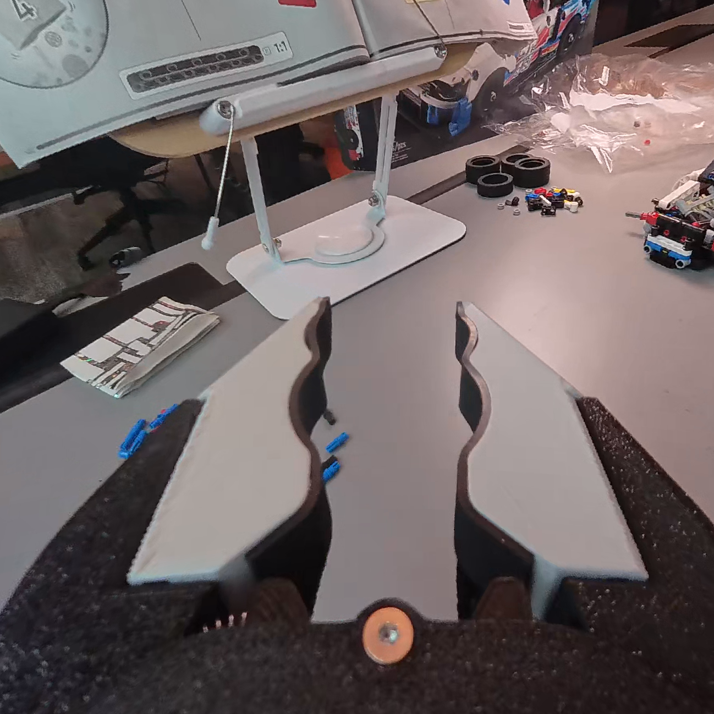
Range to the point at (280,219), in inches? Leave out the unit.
22

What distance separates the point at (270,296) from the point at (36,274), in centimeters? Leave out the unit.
247

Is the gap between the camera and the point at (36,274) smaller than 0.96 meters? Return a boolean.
false

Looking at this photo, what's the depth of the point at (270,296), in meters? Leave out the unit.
0.43

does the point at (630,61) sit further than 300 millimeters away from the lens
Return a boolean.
true

